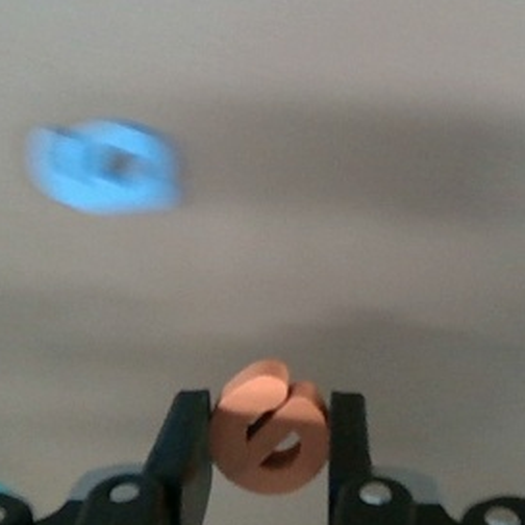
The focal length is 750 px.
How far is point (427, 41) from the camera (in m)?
0.21
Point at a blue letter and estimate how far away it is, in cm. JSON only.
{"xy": [102, 168], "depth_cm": 20.9}
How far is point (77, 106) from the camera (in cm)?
21.0
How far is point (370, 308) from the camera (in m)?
0.23
